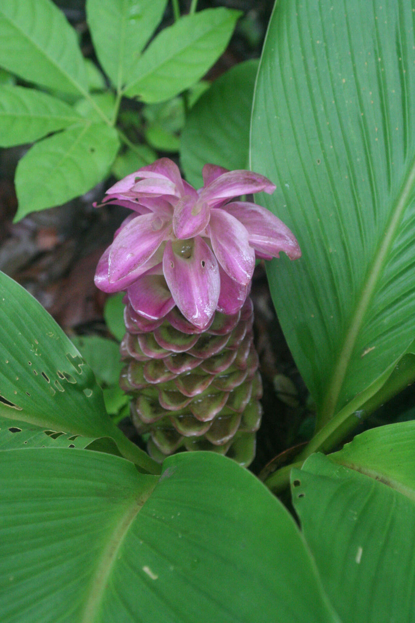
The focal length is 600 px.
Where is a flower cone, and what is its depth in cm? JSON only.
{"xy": [192, 305], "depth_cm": 29.6}
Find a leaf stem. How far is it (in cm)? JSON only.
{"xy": [136, 453], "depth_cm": 36.0}
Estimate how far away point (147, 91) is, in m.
0.44
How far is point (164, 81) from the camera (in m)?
0.44
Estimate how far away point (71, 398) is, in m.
0.33
